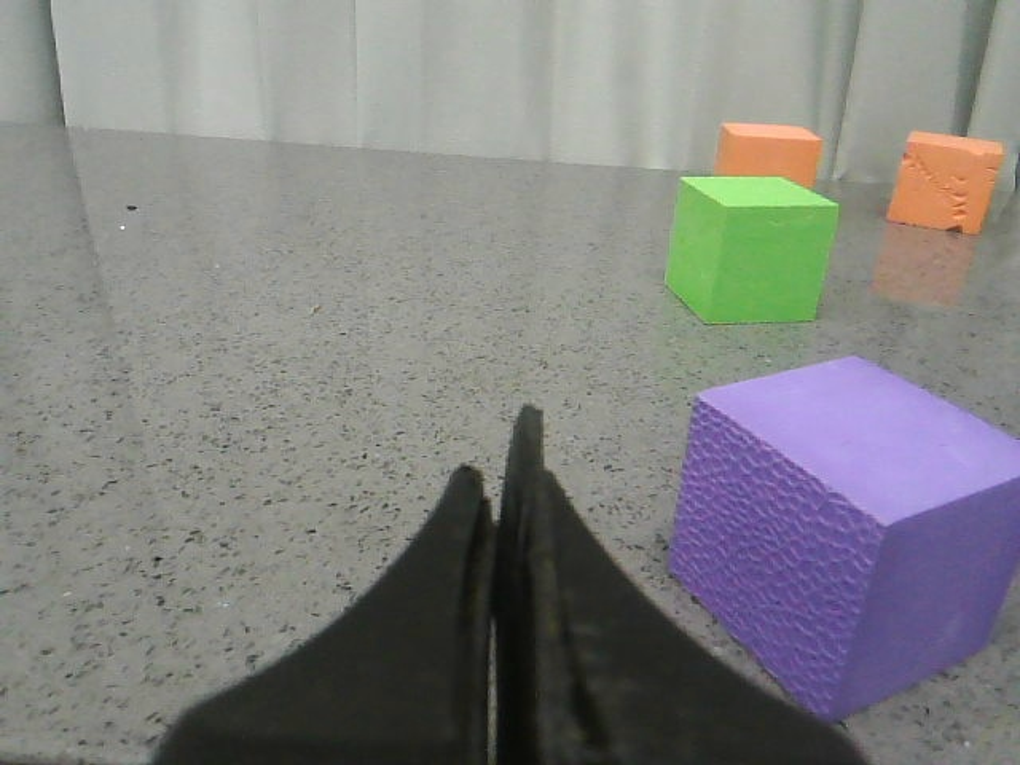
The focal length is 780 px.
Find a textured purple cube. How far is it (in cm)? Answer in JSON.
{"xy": [843, 526], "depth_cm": 16.6}
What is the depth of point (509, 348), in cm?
36.1
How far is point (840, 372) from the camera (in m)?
0.22
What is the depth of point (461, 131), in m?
0.73
